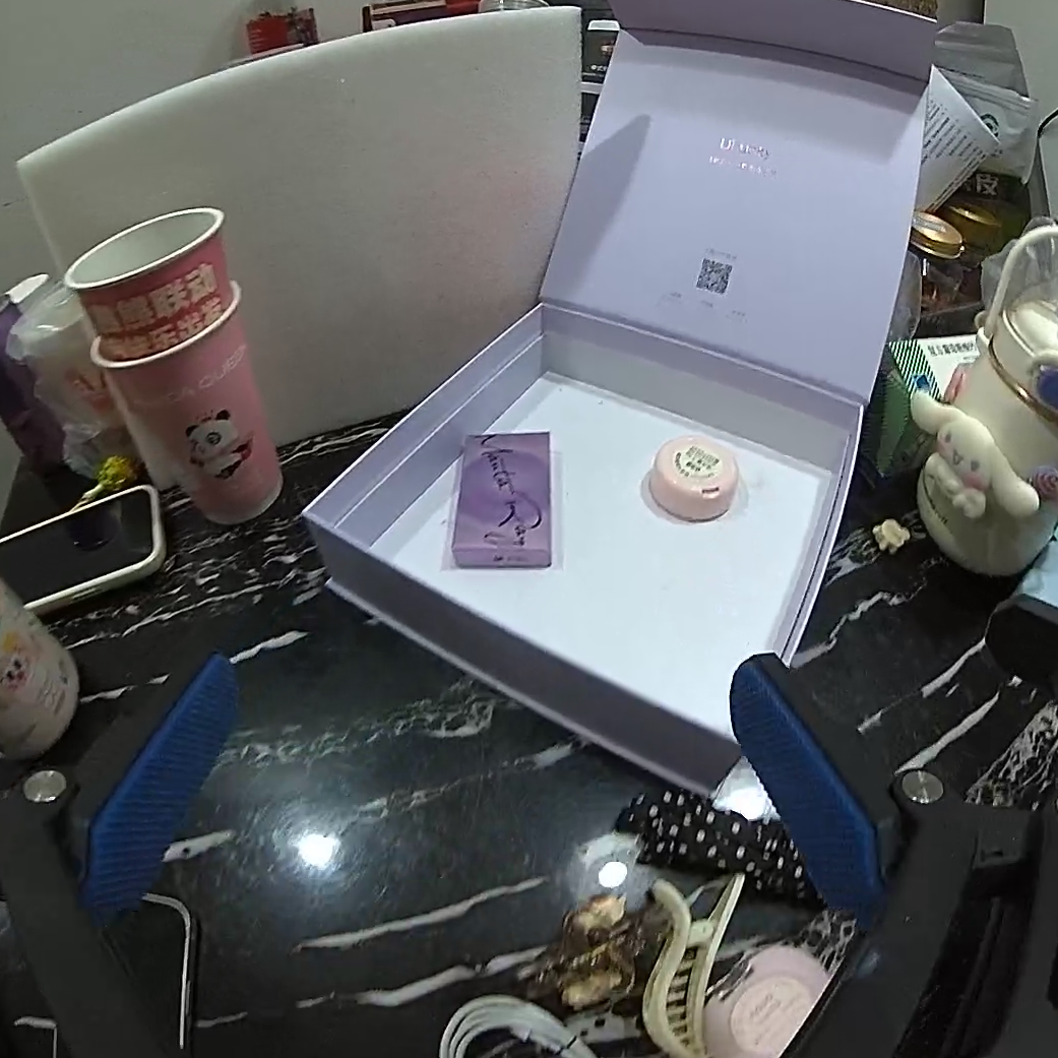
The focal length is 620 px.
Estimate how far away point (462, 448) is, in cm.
38.6
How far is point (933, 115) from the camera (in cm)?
33.8
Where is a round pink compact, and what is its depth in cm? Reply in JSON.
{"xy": [695, 481], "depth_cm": 32.4}
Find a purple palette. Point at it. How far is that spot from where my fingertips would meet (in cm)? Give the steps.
Where the fingertips would meet: at (476, 638), depth ≈ 13.1 cm
Purple palette: at (507, 501), depth ≈ 33.4 cm
Ahead = object depth − fingertip depth = 33.4 − 13.1 = 20.3 cm
Right of the fingertips ≈ 1.6 cm
Down from the fingertips ≈ -2.1 cm
Total distance = √(ahead² + right² + down²) = √(20.3² + 1.6² + (-2.1)²) = 20.5 cm
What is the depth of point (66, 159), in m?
0.254
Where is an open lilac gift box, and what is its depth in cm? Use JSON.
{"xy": [722, 602], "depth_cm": 29.5}
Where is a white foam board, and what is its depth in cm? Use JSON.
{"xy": [319, 196], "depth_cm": 31.9}
